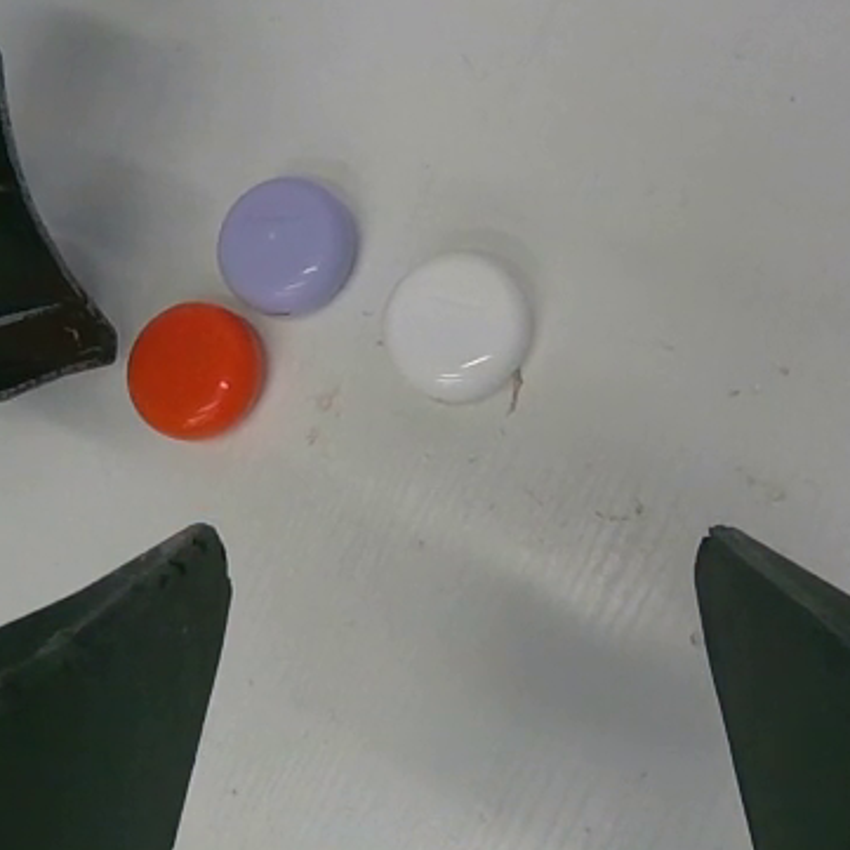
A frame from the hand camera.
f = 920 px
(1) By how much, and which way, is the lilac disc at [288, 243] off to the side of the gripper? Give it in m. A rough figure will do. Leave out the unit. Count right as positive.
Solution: -0.06
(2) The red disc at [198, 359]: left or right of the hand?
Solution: left
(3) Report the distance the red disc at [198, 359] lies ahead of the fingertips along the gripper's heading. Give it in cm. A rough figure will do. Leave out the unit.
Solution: 14
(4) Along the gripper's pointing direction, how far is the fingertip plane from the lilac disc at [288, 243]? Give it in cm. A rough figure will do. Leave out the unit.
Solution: 17
